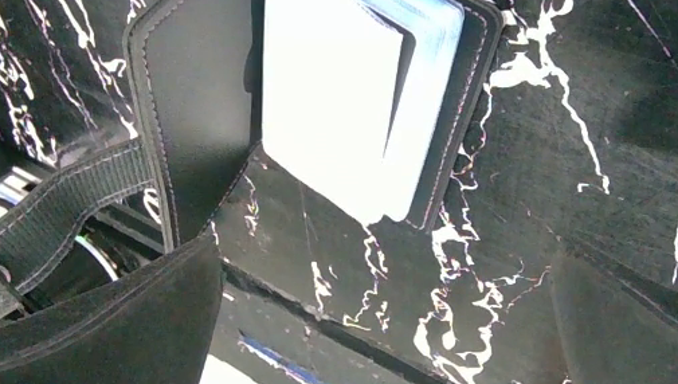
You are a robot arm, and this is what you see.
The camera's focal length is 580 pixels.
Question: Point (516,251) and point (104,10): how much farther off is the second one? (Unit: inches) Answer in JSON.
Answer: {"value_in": 2.7}

